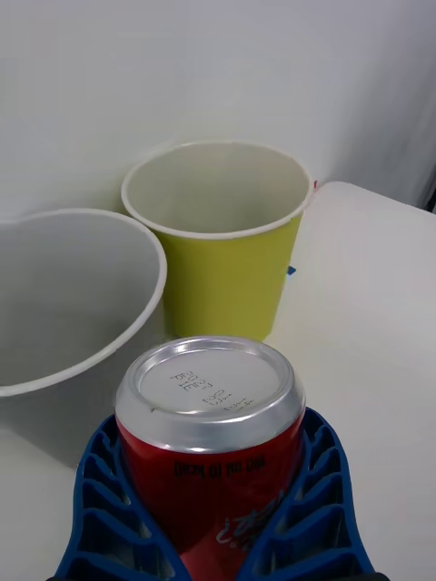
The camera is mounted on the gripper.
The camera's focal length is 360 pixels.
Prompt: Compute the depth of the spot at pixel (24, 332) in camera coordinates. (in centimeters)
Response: roughly 40.5 centimeters

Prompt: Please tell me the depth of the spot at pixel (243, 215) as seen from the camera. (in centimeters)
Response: roughly 50.5 centimeters

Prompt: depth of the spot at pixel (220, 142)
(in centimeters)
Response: roughly 46.1 centimeters

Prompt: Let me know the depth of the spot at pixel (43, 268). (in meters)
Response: roughly 0.382 meters

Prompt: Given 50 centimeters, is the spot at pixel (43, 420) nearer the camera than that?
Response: yes

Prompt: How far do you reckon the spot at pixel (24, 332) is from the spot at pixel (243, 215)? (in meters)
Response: roughly 0.316 meters

